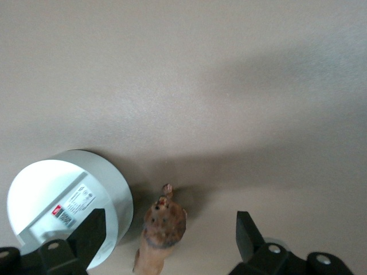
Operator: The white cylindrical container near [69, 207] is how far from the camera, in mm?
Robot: Around 219 millimetres.
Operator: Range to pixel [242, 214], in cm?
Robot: Around 14.3 centimetres.
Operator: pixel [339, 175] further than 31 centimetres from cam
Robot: Nope.
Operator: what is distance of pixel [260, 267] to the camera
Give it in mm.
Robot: Around 90 millimetres.
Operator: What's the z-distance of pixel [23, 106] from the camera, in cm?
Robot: Around 23.1 centimetres.
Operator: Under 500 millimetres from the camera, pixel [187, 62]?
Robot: Yep.
